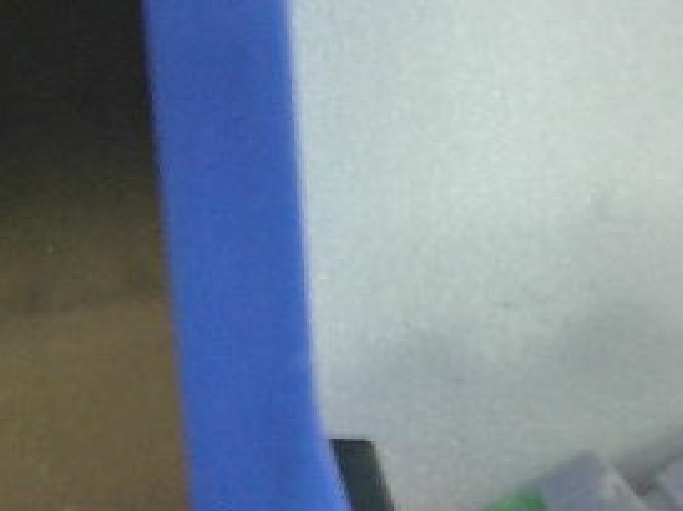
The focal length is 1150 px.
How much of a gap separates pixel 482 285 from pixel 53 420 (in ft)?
0.317

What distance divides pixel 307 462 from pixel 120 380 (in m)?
0.149

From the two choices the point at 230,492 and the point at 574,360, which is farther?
the point at 574,360

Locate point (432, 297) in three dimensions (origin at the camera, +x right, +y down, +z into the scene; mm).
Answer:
(18, 9, 246)

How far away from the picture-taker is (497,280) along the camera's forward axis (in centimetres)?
24.7

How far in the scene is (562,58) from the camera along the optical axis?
0.236 meters

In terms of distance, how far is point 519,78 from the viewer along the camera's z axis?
0.236 m

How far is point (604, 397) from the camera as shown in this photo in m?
0.258

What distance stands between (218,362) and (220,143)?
0.067ft

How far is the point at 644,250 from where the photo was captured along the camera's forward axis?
0.821 feet

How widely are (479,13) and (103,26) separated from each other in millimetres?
75

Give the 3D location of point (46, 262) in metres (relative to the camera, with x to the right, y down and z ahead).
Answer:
(-0.062, 0.002, 0.241)

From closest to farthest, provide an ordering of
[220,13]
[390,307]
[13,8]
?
[220,13] → [13,8] → [390,307]

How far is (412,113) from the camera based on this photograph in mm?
234

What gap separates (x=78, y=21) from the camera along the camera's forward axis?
0.226 metres

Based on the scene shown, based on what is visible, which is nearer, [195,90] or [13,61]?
[195,90]

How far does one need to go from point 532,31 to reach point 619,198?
40 millimetres

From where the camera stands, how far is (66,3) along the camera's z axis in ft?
0.738

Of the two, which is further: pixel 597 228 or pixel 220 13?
pixel 597 228

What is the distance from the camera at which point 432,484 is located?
0.256 meters

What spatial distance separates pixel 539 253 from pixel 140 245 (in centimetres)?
8.3

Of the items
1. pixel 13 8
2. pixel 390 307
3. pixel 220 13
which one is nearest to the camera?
pixel 220 13

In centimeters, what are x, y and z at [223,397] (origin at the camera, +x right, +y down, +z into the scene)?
(-1.1, 1.3, 10.5)
